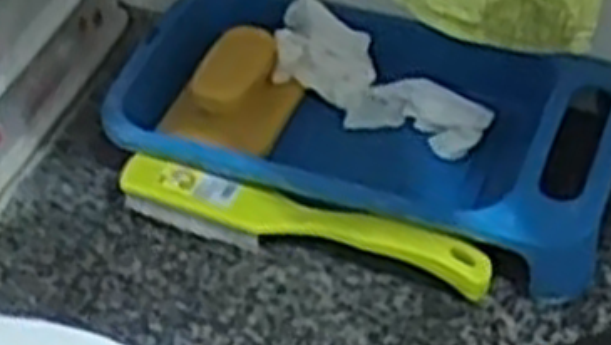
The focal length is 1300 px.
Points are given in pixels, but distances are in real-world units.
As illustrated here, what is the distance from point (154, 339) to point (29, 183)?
0.166m

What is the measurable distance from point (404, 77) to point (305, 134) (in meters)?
0.078

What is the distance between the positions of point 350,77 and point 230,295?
0.199 meters

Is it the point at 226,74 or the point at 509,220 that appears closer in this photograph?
the point at 509,220

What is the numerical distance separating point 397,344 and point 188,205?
0.512ft

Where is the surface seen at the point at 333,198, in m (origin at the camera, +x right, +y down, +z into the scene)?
(0.017, 0.016, 0.793)

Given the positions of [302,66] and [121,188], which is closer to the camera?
[121,188]

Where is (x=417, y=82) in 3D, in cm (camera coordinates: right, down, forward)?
(7.6, -6.1, 88.9)

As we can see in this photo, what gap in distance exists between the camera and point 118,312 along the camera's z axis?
776 mm

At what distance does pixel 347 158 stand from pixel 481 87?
4.18 inches

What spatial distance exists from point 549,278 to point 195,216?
0.718ft

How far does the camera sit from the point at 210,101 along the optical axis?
0.854m

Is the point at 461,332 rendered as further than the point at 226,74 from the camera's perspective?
No

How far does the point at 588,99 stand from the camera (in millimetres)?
862

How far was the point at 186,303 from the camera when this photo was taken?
2.557ft

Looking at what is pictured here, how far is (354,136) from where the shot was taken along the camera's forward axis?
88.7 cm

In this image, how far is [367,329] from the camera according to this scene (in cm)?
76.4

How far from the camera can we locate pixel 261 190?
0.804 m

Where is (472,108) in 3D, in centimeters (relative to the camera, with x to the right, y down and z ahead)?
(11.1, -4.3, 87.3)

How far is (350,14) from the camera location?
2.959ft

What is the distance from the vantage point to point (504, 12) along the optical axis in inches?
21.97
